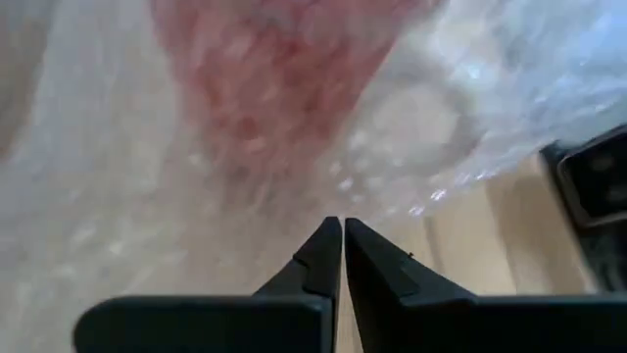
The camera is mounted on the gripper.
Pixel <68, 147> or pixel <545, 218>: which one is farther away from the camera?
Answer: Probably pixel <545, 218>.
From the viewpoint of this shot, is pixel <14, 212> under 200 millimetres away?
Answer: Yep.
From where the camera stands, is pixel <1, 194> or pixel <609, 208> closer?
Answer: Pixel <1, 194> is nearer.
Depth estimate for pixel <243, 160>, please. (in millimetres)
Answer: 154 millimetres.
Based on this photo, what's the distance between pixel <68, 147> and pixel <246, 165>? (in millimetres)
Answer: My estimate is 82 millimetres.
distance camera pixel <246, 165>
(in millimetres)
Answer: 153 millimetres, roughly.
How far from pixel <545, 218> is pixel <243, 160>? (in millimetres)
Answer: roughly 177 millimetres
